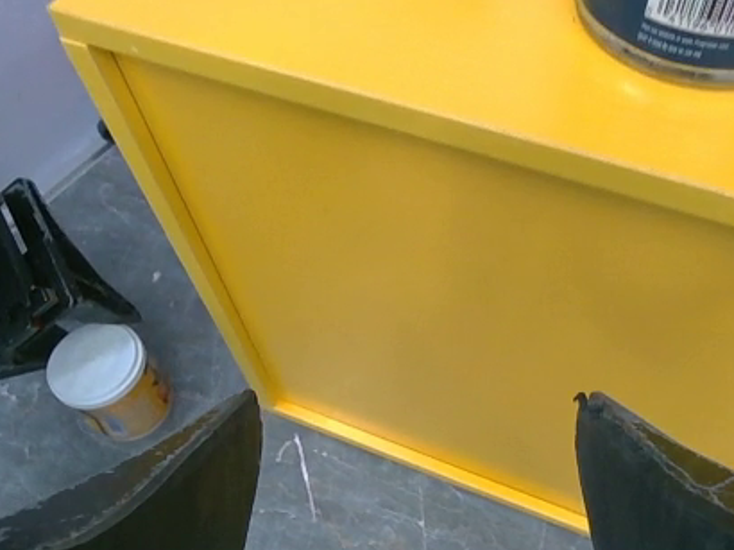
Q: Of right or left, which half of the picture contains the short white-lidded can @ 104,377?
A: left
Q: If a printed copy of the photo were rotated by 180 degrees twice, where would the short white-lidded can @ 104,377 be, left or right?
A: left
